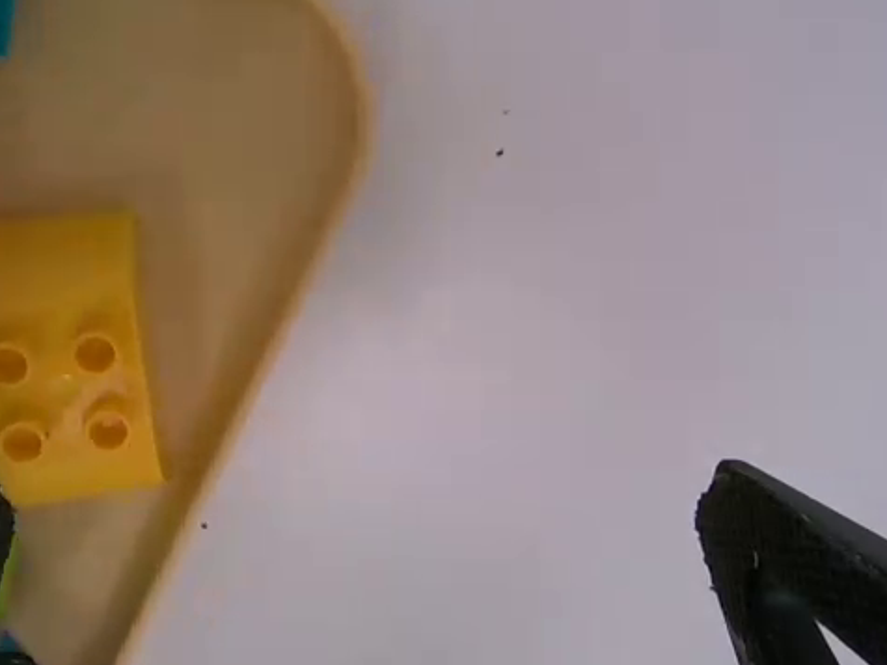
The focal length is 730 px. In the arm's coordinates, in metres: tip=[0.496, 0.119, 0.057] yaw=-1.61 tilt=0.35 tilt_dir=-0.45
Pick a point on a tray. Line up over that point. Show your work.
Tray: pixel (222, 84)
Spot straight below the gripper: (303, 342)
Offset right in the picture ≈ -0.016 m
Offset up in the picture ≈ 0.058 m
Picture right, in the arm's axes = (cos(yaw), sin(yaw)) = (cos(-1.61), sin(-1.61)) = (-0.039, -0.999)
Picture up, in the arm's axes = (-sin(yaw), cos(yaw)) = (0.999, -0.039)
Move = offset right × picture right + offset up × picture up = -0.016 × (-0.039, -0.999) + 0.058 × (0.999, -0.039) = (0.059, 0.014) m
New position = tip + move = (0.496, 0.119) + (0.059, 0.014) = (0.555, 0.133) m
Length of the move = √(0.059² + 0.014²) = 0.061 m
Lined up to begin with (within 0.02 m)? 0.061 ≥ 0.02, so no
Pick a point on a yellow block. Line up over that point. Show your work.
Yellow block: pixel (62, 364)
Spot straight below the gripper: (303, 342)
Offset right in the picture ≈ -0.048 m
Offset up in the picture ≈ 0.004 m
Picture right, in the arm's axes = (cos(yaw), sin(yaw)) = (cos(-1.61), sin(-1.61)) = (-0.039, -0.999)
Picture up, in the arm's axes = (-sin(yaw), cos(yaw)) = (0.999, -0.039)
Move = offset right × picture right + offset up × picture up = -0.048 × (-0.039, -0.999) + 0.004 × (0.999, -0.039) = (0.006, 0.048) m
New position = tip + move = (0.496, 0.119) + (0.006, 0.048) = (0.502, 0.167) m
Length of the move = √(0.006² + 0.048²) = 0.048 m
Lined up to begin with (within 0.02 m)? 0.048 ≥ 0.02, so no
